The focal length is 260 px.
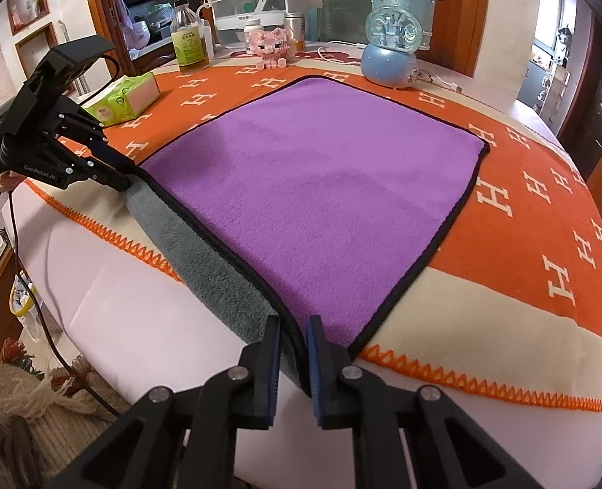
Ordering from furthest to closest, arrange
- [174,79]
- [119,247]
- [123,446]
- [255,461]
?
[174,79]
[119,247]
[255,461]
[123,446]

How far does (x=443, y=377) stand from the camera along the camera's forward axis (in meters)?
0.125

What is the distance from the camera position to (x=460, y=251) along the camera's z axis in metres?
0.175

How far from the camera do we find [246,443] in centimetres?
11.0

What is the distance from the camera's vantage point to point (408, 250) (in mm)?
173

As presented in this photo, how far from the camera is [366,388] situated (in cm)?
6.8

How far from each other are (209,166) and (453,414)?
0.839 ft

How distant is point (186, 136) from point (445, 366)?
33.9 centimetres

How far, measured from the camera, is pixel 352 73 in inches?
15.72

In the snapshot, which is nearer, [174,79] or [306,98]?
[306,98]

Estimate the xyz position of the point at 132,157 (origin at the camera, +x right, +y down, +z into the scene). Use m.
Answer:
(-0.214, -0.114, 0.266)

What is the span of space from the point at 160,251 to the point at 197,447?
163mm

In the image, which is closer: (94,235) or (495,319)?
(495,319)

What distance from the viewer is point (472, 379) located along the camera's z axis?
0.397ft

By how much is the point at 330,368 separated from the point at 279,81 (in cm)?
43.2

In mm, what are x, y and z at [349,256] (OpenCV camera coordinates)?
(32, 8, 171)

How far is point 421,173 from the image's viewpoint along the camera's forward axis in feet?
0.719

